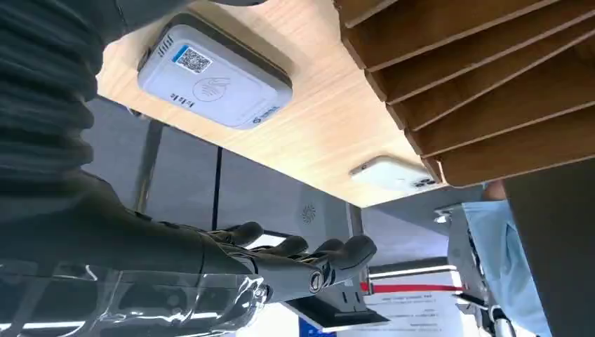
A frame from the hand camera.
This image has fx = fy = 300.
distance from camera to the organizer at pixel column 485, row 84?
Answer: approximately 17.1 centimetres
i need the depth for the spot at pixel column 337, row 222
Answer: approximately 144.2 centimetres
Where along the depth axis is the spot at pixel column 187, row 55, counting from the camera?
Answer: approximately 24.0 centimetres
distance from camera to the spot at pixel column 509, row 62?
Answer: approximately 16.3 centimetres
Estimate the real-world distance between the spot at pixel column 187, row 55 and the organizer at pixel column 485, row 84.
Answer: approximately 21.0 centimetres
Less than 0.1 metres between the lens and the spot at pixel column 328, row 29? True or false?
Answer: false
